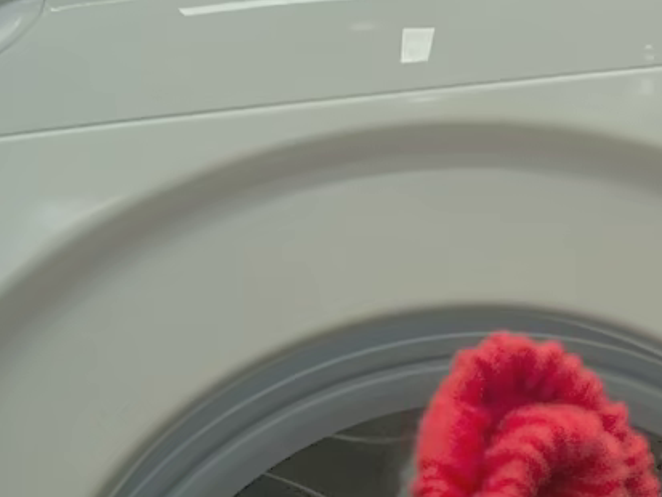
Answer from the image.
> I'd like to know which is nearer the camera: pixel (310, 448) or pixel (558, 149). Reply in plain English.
Comparing pixel (310, 448) with pixel (558, 149), the nearer to the camera is pixel (558, 149).
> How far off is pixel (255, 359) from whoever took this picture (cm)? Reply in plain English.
The distance between the lens and pixel (255, 359) is 25.5 cm.
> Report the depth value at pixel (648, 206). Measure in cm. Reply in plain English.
From the viewpoint of this photo, pixel (648, 206) is 23.9 cm away.
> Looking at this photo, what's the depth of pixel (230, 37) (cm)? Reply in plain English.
Seen from the camera, pixel (230, 37) lies at a depth of 23.5 cm.
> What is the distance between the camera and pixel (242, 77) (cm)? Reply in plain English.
In camera coordinates, pixel (242, 77) has a depth of 23.2 cm.
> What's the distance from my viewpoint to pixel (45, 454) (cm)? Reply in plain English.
The camera sees pixel (45, 454) at a depth of 26.5 cm.
